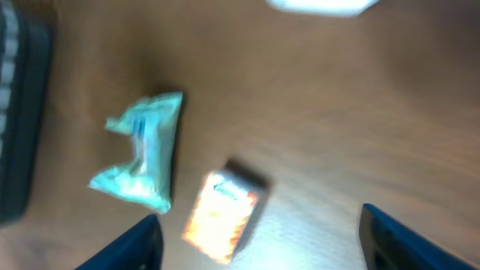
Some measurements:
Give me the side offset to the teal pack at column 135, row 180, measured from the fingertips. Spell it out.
left: twelve centimetres
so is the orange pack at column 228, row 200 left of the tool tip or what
yes
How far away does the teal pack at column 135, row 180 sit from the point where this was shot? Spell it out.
twenty-eight centimetres
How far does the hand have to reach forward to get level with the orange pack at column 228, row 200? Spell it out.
thirteen centimetres
